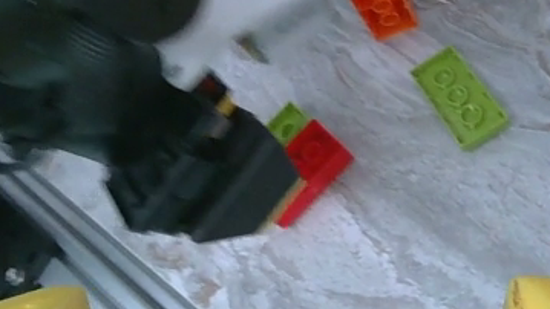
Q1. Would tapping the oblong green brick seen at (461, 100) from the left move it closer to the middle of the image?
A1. no

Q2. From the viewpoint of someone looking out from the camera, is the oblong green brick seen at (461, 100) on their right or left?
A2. right

